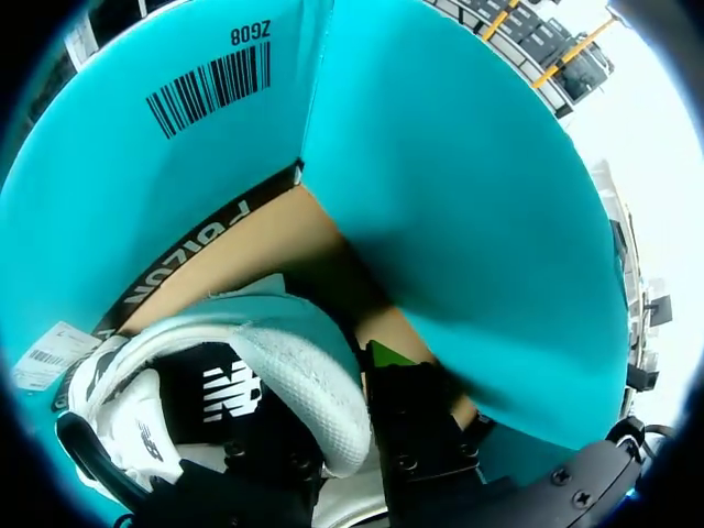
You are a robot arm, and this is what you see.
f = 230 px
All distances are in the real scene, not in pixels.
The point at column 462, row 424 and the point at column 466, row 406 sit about 2 cm from each other.
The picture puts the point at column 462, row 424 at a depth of 16 cm.
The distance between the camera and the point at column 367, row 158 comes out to 9 cm.
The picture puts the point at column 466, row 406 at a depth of 17 cm.
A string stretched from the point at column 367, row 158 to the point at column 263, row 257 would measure 10 cm.
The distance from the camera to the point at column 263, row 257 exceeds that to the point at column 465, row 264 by 7 cm.
